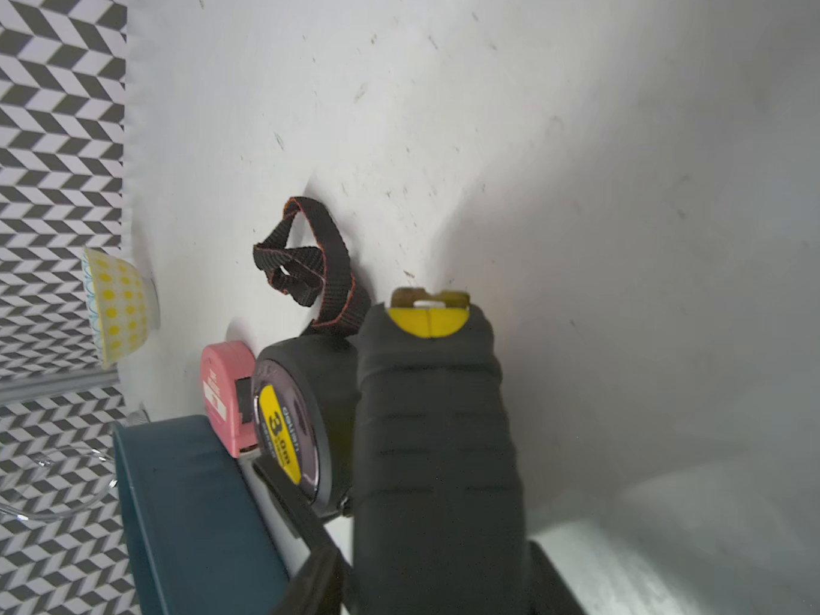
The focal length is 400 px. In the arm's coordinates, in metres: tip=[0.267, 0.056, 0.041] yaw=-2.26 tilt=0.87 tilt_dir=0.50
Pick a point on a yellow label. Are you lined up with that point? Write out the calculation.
Yellow label: at (270, 405)
Spot straight below the gripper: (493, 500)
Offset right in the picture ≈ -0.067 m
Offset up in the picture ≈ 0.016 m
Picture right, in the arm's axes = (cos(yaw), sin(yaw)) = (cos(-2.26), sin(-2.26)) = (-0.636, -0.772)
Picture up, in the arm's axes = (-sin(yaw), cos(yaw)) = (0.772, -0.636)
Move = offset right · picture right + offset up · picture up = -0.067 · (-0.636, -0.772) + 0.016 · (0.772, -0.636) = (0.055, 0.042) m
Target = tip + move = (0.267, 0.056) + (0.055, 0.042) = (0.322, 0.098) m
Length of the move = √(0.055² + 0.042²) = 0.069 m
Lined up (within 0.02 m)? 0.069 ≥ 0.02, so no
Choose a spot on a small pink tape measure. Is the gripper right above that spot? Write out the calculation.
Small pink tape measure: at (227, 360)
Spot straight below the gripper: (493, 500)
Offset right in the picture ≈ -0.169 m
Offset up in the picture ≈ 0.007 m
Picture right, in the arm's axes = (cos(yaw), sin(yaw)) = (cos(-2.26), sin(-2.26)) = (-0.636, -0.772)
Picture up, in the arm's axes = (-sin(yaw), cos(yaw)) = (0.772, -0.636)
Move = offset right · picture right + offset up · picture up = -0.169 · (-0.636, -0.772) + 0.007 · (0.772, -0.636) = (0.113, 0.126) m
Target = tip + move = (0.267, 0.056) + (0.113, 0.126) = (0.380, 0.182) m
Length of the move = √(0.113² + 0.126²) = 0.169 m
Lined up (within 0.02 m)? 0.169 ≥ 0.02, so no
